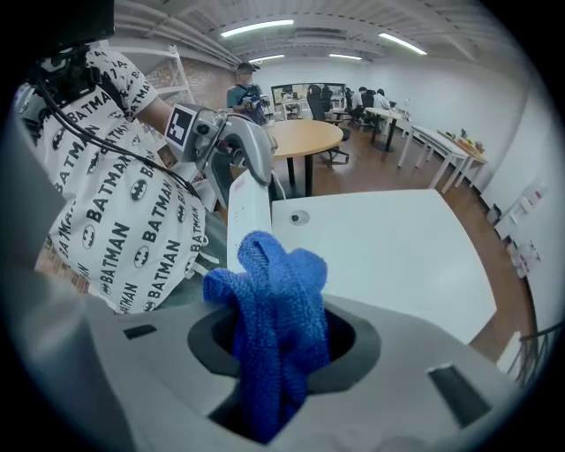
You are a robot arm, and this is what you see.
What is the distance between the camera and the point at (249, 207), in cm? The distance between the lens and the point at (249, 207) is 14.6 cm.
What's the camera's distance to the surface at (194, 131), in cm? From where the picture was taken, the surface at (194, 131) is about 14.5 cm away.
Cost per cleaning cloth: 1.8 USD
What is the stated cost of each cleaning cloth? 1.8 USD
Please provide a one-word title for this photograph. Workspace
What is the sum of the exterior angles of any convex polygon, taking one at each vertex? The exterior angles of any convex polygon sum to 360 degrees.
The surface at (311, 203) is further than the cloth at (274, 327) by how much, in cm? Taking the cloth at (274, 327) as the reference, the surface at (311, 203) is farther away by 40.2 cm.
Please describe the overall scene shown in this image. A wide-angle view shows a gripper holding a bunched blue cloth near a white table in a bright indoor workspace. A person in a white garment with a repeated printed pattern stands close by on the left, near another gripper-like device. Farther back, several other people, tables and chairs are visible beneath ceiling lights.
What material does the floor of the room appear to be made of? Brown wood or wood-look flooring
